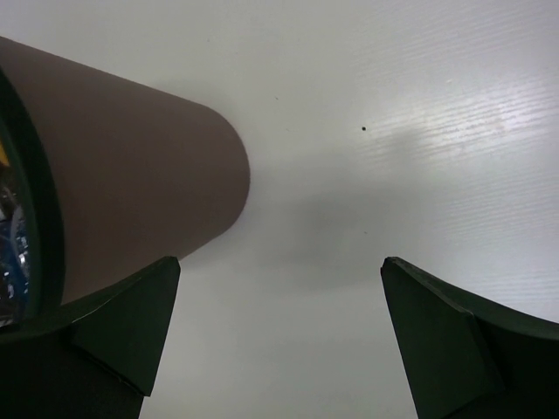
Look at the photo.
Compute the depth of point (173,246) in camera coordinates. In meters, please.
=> 0.249 meters.
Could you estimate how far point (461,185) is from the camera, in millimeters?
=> 304 millimeters.
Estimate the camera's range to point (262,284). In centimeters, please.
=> 38.7 centimeters.
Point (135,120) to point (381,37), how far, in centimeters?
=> 22.5 centimeters.
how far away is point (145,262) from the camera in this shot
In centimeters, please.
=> 22.2 centimeters.
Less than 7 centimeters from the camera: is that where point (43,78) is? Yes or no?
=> No.
